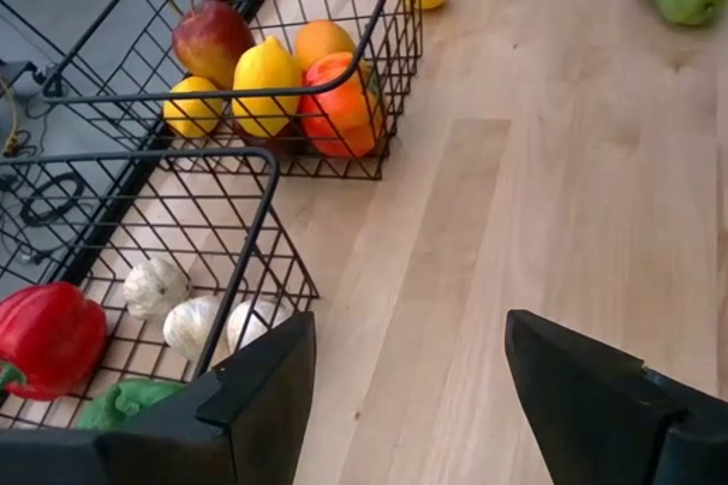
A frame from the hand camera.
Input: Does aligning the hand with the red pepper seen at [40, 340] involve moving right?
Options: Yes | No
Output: No
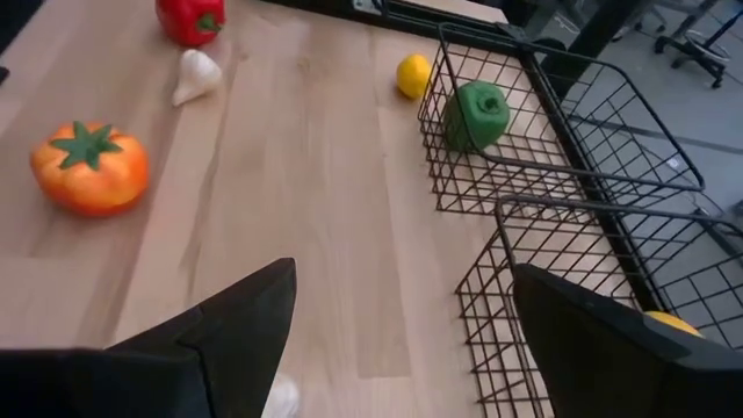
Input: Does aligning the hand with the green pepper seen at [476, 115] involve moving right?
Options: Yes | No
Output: Yes
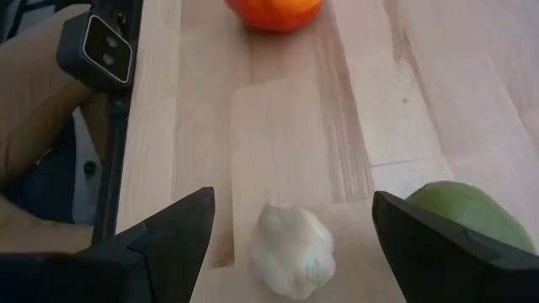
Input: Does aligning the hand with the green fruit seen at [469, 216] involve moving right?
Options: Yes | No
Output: Yes
